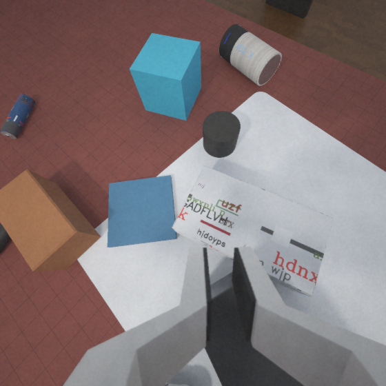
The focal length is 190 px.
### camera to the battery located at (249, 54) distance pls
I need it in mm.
Roughly 194 mm

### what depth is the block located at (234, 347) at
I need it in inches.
Roughly 3.6 in

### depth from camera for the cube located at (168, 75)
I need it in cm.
Roughly 16.3 cm

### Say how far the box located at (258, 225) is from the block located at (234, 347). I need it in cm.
Roughly 7.2 cm

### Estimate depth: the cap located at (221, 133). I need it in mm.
Roughly 166 mm

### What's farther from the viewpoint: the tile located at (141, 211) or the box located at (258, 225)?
The tile

